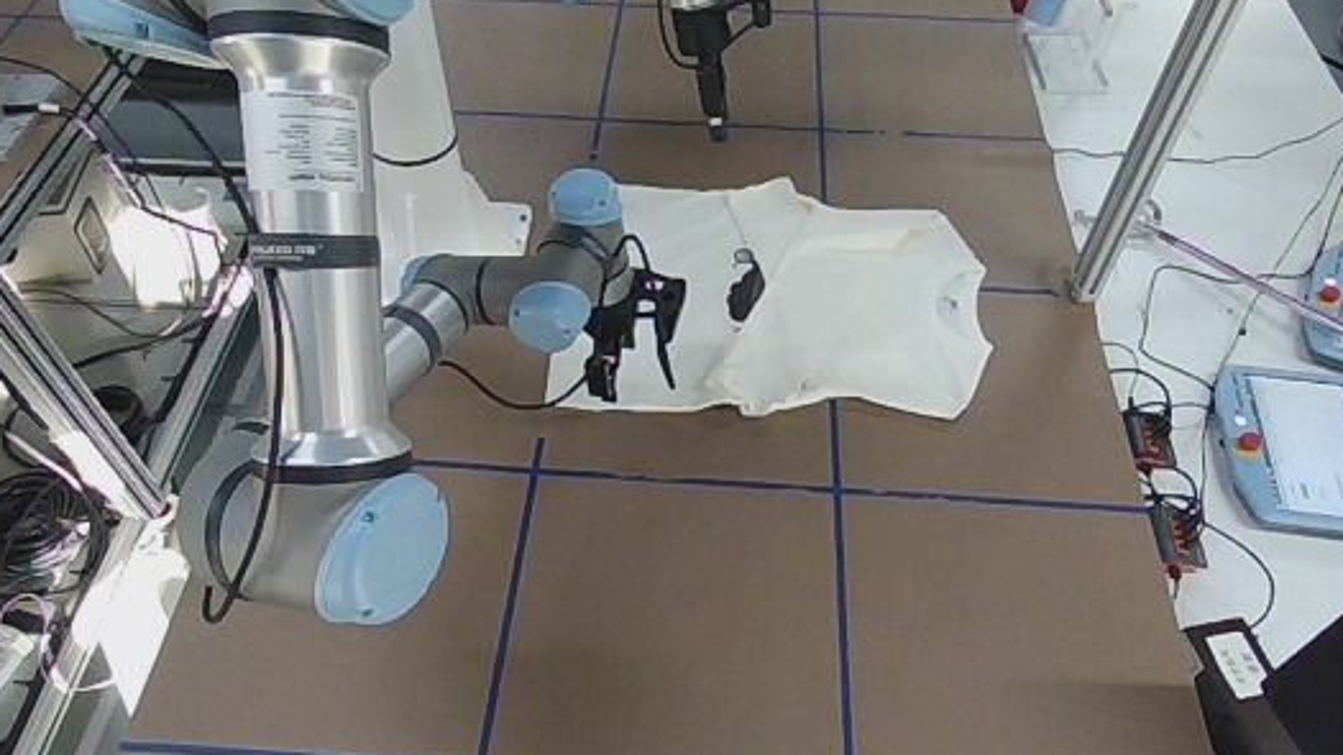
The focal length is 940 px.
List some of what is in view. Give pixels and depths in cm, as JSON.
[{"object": "blue plastic cup", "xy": [1044, 6], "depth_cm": 197.5}, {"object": "clear acrylic rack", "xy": [1073, 55], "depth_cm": 197.6}]
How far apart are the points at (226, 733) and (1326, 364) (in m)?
1.658
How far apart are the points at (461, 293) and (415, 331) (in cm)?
8.5
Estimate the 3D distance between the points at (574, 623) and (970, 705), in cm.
46.2
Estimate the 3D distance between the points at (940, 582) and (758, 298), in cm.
52.5
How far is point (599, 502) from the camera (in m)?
1.219
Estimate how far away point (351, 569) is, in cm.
66.3
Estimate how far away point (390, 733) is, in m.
1.043
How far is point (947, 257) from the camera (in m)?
1.495
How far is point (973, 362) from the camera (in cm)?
135.5
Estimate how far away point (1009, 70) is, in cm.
180.7
